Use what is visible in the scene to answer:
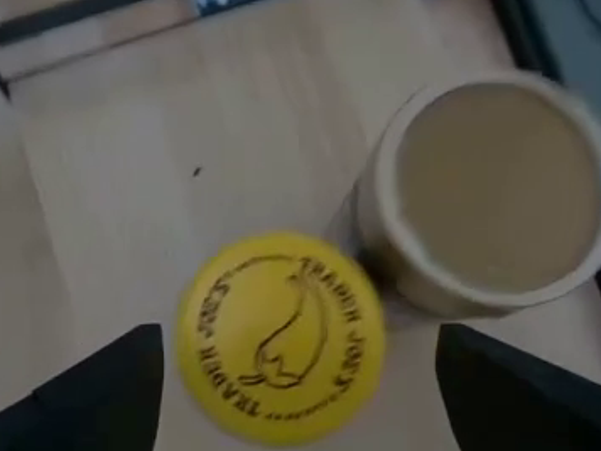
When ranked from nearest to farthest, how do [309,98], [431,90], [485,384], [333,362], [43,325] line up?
[485,384] < [333,362] < [431,90] < [309,98] < [43,325]

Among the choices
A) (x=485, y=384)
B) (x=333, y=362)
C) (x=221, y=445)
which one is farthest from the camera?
(x=221, y=445)

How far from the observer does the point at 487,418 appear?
3.48 inches

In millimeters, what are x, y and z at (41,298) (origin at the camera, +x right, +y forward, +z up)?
(-180, 362, -50)

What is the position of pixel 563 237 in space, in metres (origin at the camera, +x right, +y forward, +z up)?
(0.063, 0.138, -0.003)

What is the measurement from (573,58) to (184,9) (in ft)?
4.382

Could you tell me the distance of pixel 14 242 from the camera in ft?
1.213

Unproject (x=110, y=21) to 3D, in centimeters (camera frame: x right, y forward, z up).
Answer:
(-8.6, 24.5, 9.2)

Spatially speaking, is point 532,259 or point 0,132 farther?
point 0,132

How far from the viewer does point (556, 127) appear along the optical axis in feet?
0.466

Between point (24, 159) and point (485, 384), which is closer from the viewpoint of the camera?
point (485, 384)

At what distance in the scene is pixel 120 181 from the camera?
239mm

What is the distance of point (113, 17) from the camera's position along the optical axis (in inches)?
9.66

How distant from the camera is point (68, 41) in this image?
23.9 centimetres

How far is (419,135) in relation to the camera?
0.467 ft

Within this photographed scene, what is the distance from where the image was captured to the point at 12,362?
350 mm

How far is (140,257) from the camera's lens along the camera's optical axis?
231 mm

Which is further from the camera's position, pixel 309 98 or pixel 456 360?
pixel 309 98

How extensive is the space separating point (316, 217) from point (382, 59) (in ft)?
0.274

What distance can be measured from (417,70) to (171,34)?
11.7 centimetres

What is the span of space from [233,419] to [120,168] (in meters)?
0.156

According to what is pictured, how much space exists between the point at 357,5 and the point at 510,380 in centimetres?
22.9

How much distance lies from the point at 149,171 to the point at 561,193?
0.166m
